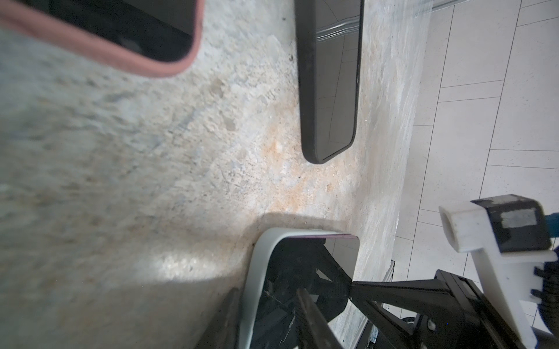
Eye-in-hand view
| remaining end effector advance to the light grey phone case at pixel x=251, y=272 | 0.8 cm |
